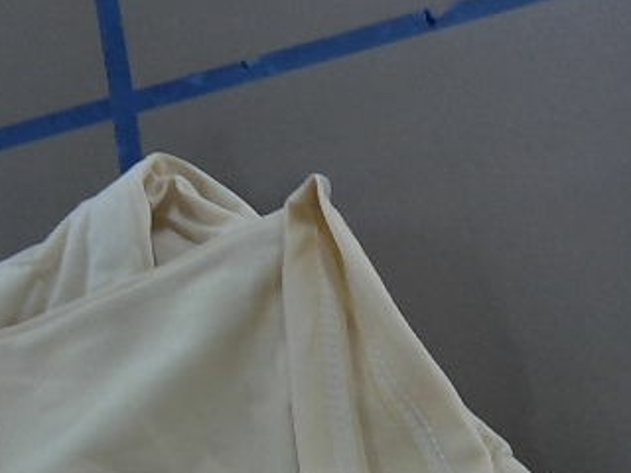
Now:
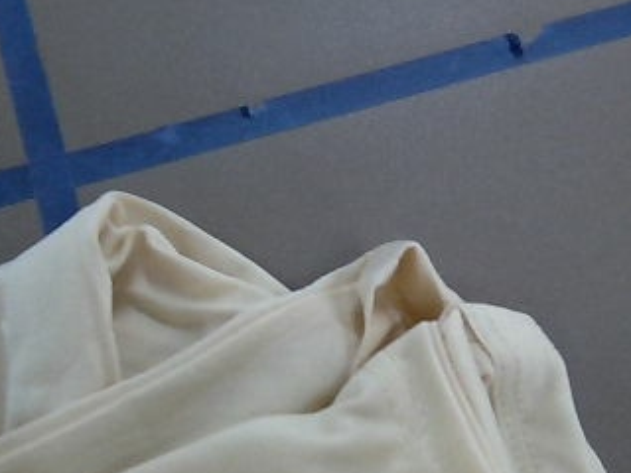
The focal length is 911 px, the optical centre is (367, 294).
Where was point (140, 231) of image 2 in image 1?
[173, 179]
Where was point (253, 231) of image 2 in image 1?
[251, 181]
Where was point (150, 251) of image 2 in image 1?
[178, 192]
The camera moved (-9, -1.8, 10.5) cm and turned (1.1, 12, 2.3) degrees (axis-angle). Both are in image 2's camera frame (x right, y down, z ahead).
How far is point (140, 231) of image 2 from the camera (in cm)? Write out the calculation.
Match in image 1: (173, 179)
Lens distortion: small
Corrected for the turn = (173, 179) rotated by (-1.1, -12, -2.3) degrees = (-43, 202)
Parallax in x = -43 - 140 = -183 px
Pixels from centre = -43 - 367 = -410 px
Depth = (focal length · move right - pixels from centre · move ahead) / parallax = (911 · (-9) - (-410) · 10.5) / (-183) = (-8199 - (-4305)) / (-183) = -3894 / (-183) = 21.3 cm
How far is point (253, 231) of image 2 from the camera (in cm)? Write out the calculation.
Match in image 1: (251, 181)
Lens distortion: small
Corrected for the turn = (251, 181) rotated by (-1.1, -12, -2.3) degrees = (45, 202)
Parallax in x = 45 - 253 = -208 px
Pixels from centre = 45 - 367 = -322 px
Depth = (focal length · move right - pixels from centre · move ahead) / parallax = (911 · (-9) - (-322) · 10.5) / (-208) = (-8199 - (-3381)) / (-208) = -4818 / (-208) = 23.2 cm
